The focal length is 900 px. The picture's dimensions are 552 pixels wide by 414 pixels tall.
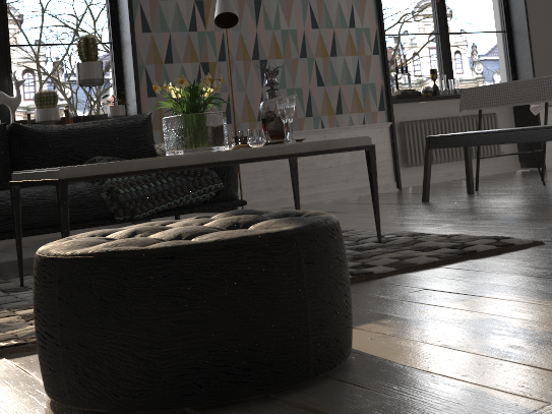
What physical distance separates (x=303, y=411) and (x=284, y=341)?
0.49 feet

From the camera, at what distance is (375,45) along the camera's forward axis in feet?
25.3

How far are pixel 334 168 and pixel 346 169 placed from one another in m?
0.11

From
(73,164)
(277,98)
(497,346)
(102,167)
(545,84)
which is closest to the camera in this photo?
(497,346)

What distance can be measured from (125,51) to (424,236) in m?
3.40

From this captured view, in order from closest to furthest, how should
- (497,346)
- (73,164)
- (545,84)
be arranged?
1. (497,346)
2. (73,164)
3. (545,84)

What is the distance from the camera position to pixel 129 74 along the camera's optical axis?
6669mm

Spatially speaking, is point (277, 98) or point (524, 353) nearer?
point (524, 353)

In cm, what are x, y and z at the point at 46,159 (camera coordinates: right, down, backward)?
(-130, -28, -518)

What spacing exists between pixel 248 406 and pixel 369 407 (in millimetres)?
259

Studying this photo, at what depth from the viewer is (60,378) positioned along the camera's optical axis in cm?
197

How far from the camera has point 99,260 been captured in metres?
1.87

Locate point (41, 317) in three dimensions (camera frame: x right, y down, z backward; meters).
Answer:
(-0.50, 0.23, -2.01)

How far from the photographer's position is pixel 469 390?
1.83 meters

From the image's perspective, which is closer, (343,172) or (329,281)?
(329,281)

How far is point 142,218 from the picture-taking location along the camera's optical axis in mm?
4898

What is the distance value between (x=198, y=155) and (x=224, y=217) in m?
1.34

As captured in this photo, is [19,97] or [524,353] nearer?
[524,353]

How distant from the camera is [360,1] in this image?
301 inches

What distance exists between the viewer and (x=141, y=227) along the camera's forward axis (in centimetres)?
218

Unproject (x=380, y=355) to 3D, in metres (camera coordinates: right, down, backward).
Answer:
(0.25, 0.34, -2.18)

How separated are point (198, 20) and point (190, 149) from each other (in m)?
3.18

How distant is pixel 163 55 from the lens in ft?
22.1
